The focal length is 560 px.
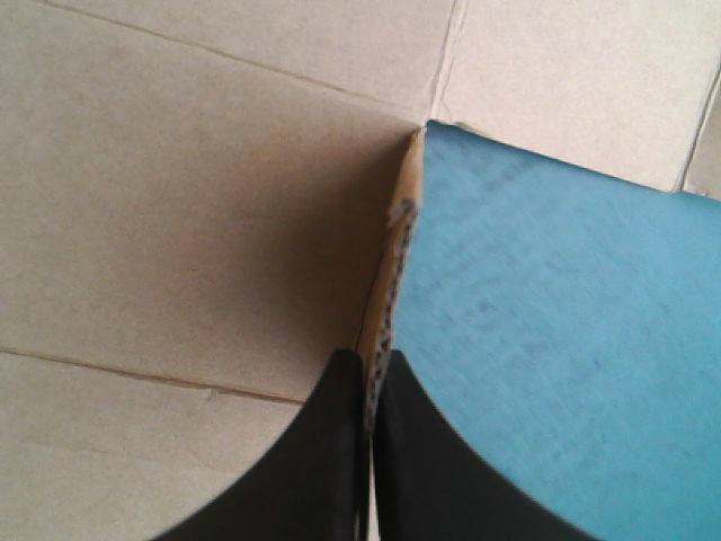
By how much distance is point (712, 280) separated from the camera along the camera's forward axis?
21.4 centimetres

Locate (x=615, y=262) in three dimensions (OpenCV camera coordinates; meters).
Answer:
(0.093, 0.006, 0.204)

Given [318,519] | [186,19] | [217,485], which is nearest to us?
[318,519]

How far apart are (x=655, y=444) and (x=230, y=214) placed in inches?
7.55

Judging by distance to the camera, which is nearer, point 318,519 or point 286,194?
point 318,519

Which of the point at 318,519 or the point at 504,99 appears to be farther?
the point at 504,99

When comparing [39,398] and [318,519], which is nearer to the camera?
[318,519]

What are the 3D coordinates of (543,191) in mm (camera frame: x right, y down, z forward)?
(63, -18, 191)

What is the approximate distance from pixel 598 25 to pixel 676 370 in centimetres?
13.5

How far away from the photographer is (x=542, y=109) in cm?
18.4

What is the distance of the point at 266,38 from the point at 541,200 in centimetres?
10.4

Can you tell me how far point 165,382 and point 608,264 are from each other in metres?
0.160

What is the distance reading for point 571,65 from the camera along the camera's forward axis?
18.2cm

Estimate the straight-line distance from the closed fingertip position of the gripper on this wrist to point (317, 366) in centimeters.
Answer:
7.0

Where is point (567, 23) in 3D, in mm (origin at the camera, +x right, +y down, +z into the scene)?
(66, -70, 179)

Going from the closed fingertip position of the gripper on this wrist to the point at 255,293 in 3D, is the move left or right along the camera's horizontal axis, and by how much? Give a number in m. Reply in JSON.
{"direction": "left", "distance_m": 0.035}

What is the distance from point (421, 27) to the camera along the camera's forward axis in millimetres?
172

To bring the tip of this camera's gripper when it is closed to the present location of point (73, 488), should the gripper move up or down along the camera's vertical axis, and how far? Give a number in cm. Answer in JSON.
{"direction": "down", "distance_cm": 4.7}

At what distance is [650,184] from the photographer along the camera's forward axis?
0.651ft

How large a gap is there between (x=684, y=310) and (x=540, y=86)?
106 millimetres

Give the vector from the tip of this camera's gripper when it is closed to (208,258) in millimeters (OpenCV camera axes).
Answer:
(-48, -28, 53)

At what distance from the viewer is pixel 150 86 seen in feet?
0.529

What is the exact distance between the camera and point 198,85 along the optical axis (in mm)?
164

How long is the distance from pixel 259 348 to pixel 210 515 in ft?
0.402

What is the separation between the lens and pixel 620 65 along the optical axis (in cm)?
18.6

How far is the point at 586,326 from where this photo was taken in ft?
0.681

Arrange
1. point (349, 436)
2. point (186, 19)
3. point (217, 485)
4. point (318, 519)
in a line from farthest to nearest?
point (217, 485)
point (186, 19)
point (349, 436)
point (318, 519)
